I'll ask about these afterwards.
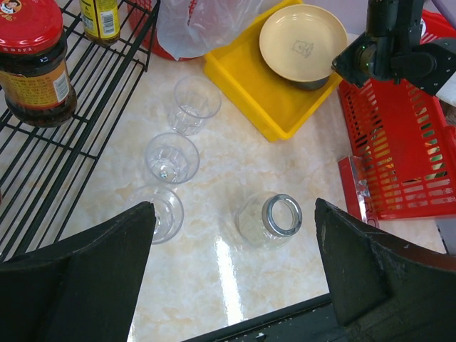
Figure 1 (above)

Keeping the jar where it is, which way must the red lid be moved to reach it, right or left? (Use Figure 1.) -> right
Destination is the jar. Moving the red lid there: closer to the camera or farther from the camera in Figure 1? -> farther
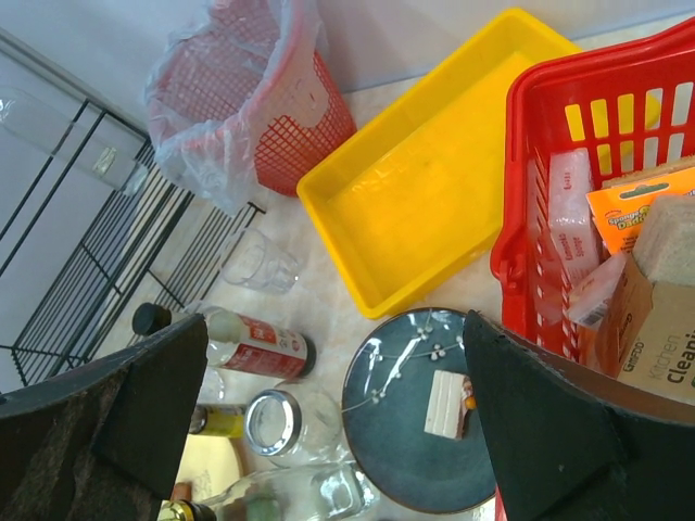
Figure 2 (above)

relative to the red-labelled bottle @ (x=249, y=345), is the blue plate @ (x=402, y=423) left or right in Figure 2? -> right
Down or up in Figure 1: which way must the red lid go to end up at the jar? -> down
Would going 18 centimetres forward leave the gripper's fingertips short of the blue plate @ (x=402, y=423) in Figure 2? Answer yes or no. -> no
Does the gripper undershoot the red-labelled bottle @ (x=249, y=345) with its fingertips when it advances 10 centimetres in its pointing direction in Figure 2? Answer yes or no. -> yes
